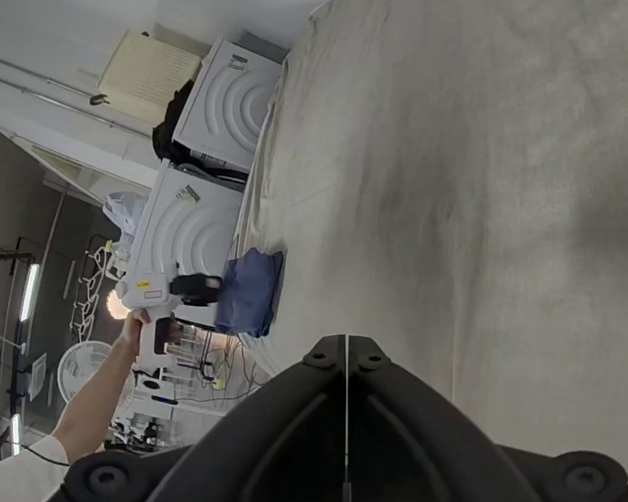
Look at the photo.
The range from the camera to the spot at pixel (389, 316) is three hundred twenty-seven millimetres.
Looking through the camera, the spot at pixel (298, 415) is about seventy-eight millimetres away.
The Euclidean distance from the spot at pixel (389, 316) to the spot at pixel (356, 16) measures six hundred sixty-five millimetres.
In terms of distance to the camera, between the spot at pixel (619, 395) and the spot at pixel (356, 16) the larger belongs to the spot at pixel (356, 16).
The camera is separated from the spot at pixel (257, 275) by six hundred fifty-three millimetres.
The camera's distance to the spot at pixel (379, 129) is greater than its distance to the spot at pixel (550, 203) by two hundred thirty-two millimetres.
